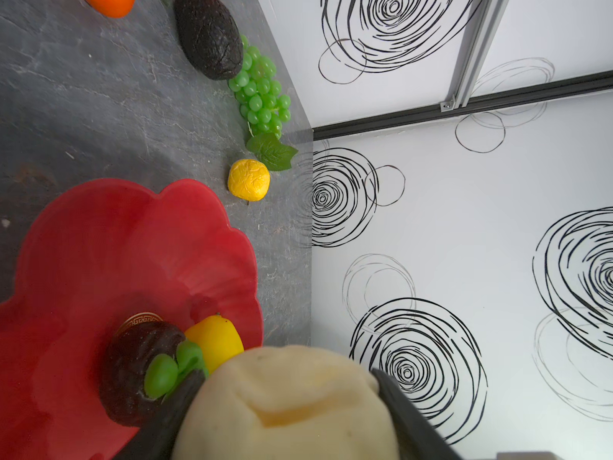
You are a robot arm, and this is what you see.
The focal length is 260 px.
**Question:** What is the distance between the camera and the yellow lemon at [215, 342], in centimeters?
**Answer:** Roughly 21.4cm.

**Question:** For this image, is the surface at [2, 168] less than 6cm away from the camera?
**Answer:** No.

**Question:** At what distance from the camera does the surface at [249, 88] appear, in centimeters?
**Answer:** Roughly 35.2cm.

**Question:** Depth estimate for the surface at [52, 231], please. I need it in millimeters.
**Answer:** Roughly 108mm.

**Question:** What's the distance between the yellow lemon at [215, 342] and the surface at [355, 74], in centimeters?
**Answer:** Roughly 69.3cm.

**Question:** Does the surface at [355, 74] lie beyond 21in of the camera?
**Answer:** Yes.

